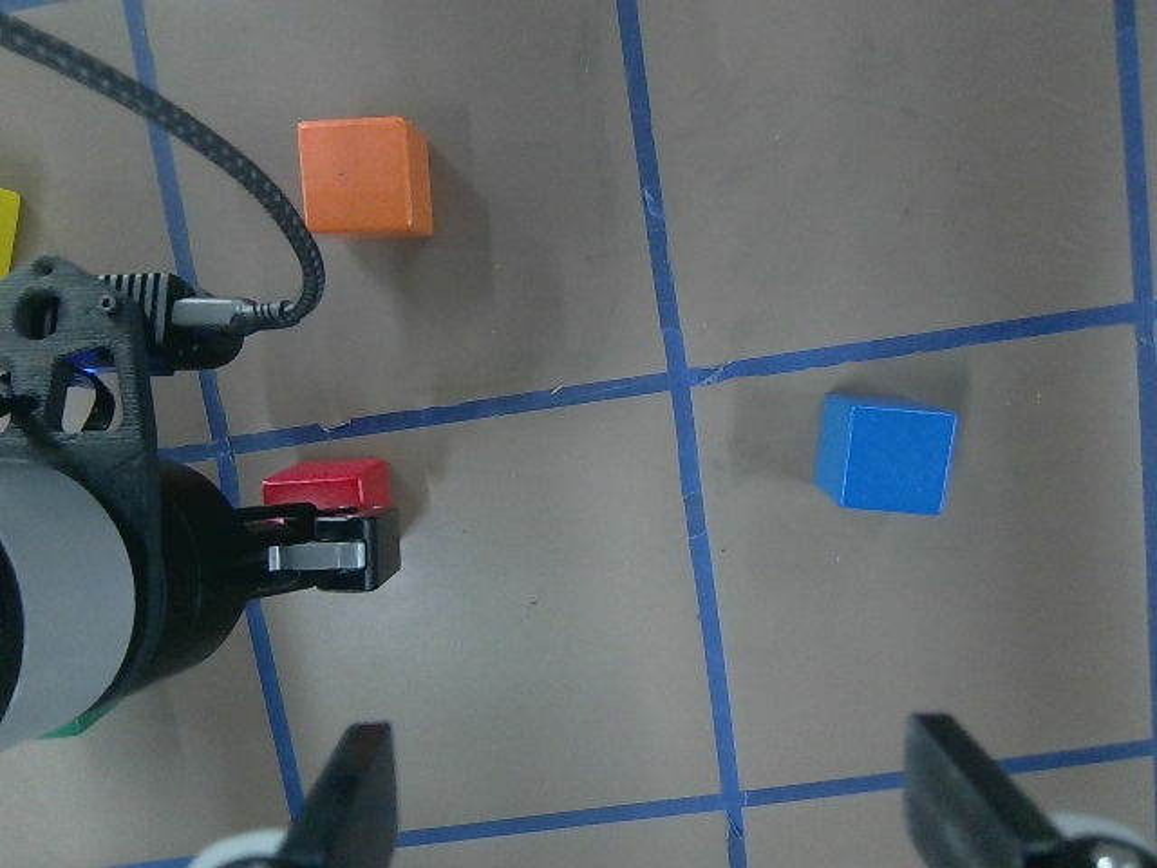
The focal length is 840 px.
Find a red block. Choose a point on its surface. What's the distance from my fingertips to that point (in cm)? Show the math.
Where the fingertips would meet: pixel (645, 742), depth ≈ 16.0 cm
Red block: pixel (355, 483), depth ≈ 40.7 cm
Forward = object depth − fingertip depth = 40.7 − 16.0 = 24.7 cm
Right of the fingertips ≈ -12.5 cm
Down from the fingertips ≈ -3.3 cm
Straight-line distance = √(forward² + right² + down²) = √(24.7² + (-12.5)² + (-3.3)²) = 27.9 cm
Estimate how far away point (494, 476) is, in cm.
44.7
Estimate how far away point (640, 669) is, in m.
0.462
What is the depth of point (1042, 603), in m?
0.450
